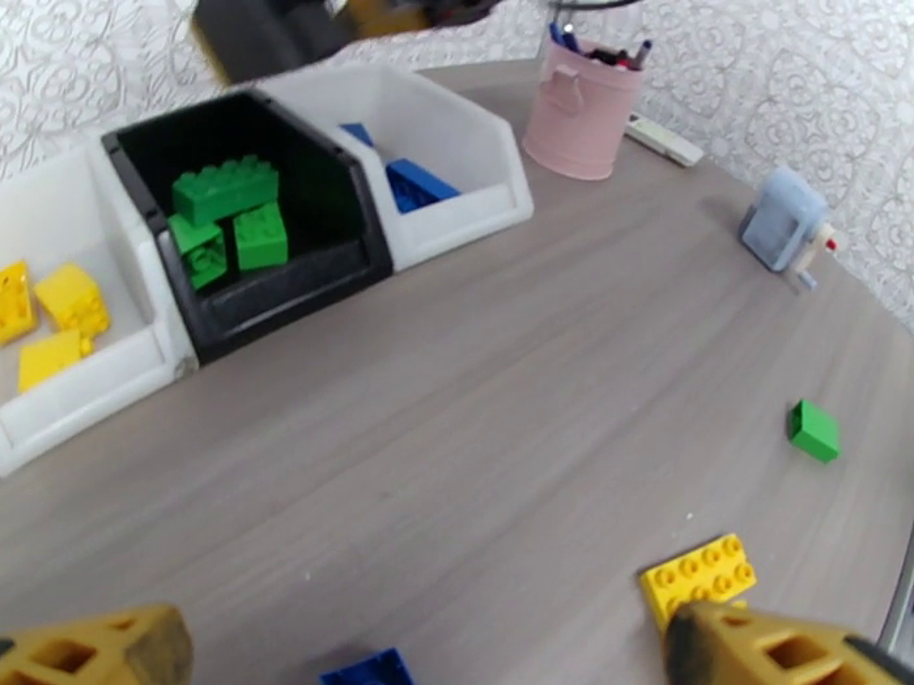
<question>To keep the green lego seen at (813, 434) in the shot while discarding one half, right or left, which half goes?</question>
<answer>left</answer>
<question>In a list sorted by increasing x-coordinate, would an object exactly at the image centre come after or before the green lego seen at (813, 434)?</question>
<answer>before</answer>
